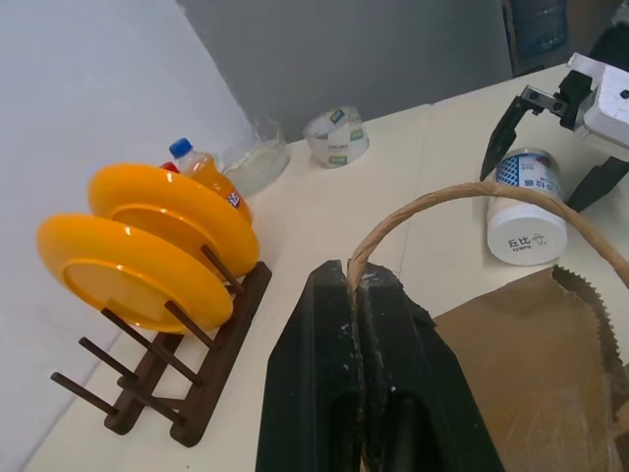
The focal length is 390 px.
> Tell me which of point [47, 76] and point [242, 324] is more distant from the lens.
Point [47, 76].
> Please give distance of point [242, 324] from point [230, 439]. [meters]
Roughly 0.112 meters.
> Work out how far point [554, 108] is from the camera's viewpoint. [meters]
Roughly 0.288 meters.
> What's the z-distance of point [15, 323] from the camera, in meters?
Roughly 0.424 meters.
> Which is further into the scene, point [230, 439] or point [110, 73]?
Point [110, 73].
> Estimate the camera's range to point [509, 250]. [meters]
Roughly 0.317 meters.
